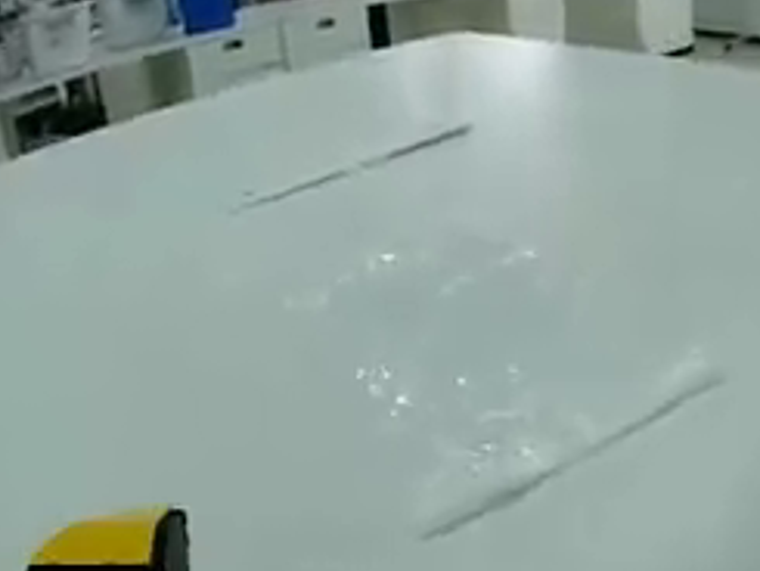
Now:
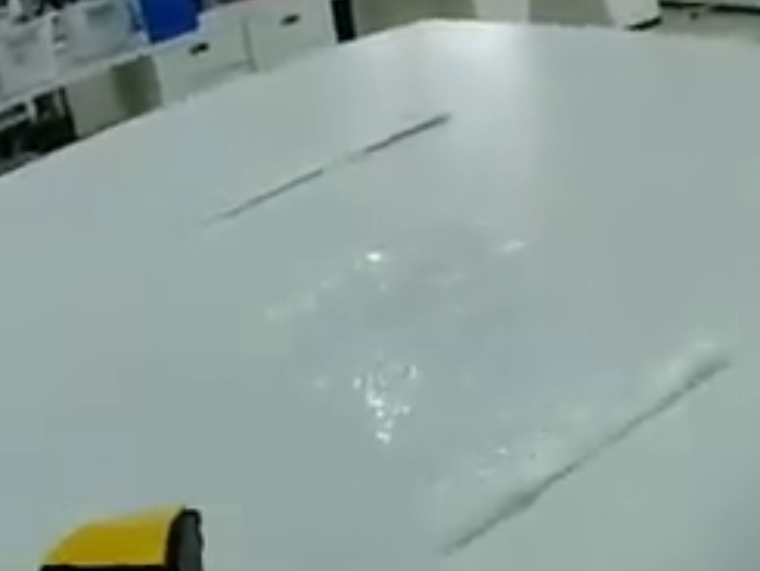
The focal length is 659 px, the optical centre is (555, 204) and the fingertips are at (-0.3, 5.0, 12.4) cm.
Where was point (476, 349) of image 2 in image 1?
[483, 349]
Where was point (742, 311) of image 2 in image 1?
[741, 332]
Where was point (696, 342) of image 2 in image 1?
[694, 358]
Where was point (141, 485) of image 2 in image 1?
[141, 471]
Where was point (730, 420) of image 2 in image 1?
[723, 434]
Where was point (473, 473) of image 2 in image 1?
[466, 467]
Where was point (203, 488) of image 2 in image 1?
[205, 471]
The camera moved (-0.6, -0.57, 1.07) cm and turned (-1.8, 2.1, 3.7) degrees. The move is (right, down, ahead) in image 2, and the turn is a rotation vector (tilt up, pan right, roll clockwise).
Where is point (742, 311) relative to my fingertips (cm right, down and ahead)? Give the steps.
Same point in image 1: (741, 332)
Lens distortion: too large to triangulate
Depth by eye ≈ 35.5 cm
Right of the camera ≈ 10.5 cm
Down from the camera ≈ 6.0 cm
Offset = (right, down, depth) - fingertips = (10.5, 6.0, 35.5) - (-0.3, 5.0, 12.4) = (10.8, 1.0, 23.1) cm
Between the fingers? no
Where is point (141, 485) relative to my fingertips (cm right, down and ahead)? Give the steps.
Same point in image 1: (141, 471)
Lens distortion: too large to triangulate
Depth by eye ≈ 25.9 cm
Right of the camera ≈ -20.7 cm
Down from the camera ≈ 14.1 cm
Offset = (right, down, depth) - fingertips = (-20.7, 14.1, 25.9) - (-0.3, 5.0, 12.4) = (-20.4, 9.1, 13.5) cm
Between the fingers? no
